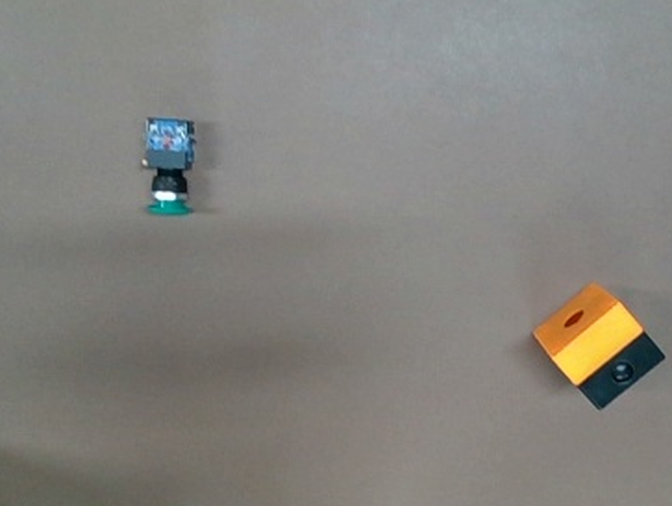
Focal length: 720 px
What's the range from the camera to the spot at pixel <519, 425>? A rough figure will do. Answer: 67 centimeters
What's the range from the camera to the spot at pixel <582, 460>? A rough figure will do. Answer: 67 centimeters
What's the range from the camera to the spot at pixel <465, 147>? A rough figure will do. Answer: 62 centimeters
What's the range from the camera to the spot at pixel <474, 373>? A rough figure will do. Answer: 66 centimeters
